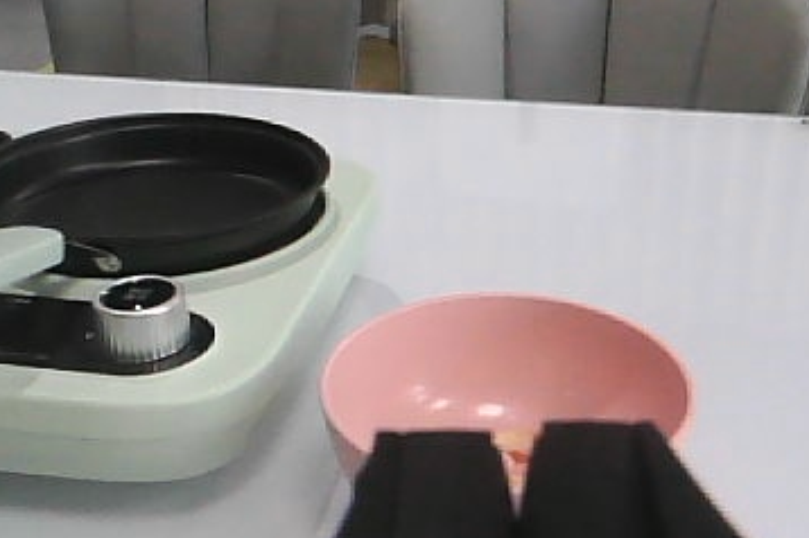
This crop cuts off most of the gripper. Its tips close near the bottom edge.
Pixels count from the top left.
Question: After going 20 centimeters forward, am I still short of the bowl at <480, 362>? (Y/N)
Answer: Y.

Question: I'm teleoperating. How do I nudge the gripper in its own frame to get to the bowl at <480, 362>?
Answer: 1.0 centimeters left / 14.1 centimeters down / 29.2 centimeters forward.

